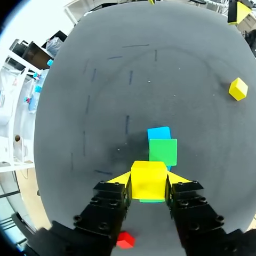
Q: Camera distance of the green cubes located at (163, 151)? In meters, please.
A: 0.114 m
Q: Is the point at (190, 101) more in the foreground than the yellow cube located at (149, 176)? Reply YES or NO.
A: NO
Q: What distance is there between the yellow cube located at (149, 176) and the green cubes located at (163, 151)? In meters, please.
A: 0.036 m
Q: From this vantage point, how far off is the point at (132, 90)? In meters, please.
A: 0.193 m
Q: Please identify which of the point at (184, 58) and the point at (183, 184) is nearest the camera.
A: the point at (183, 184)
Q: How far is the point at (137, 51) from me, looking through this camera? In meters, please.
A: 0.203 m
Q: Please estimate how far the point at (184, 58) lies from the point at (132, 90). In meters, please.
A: 0.130 m
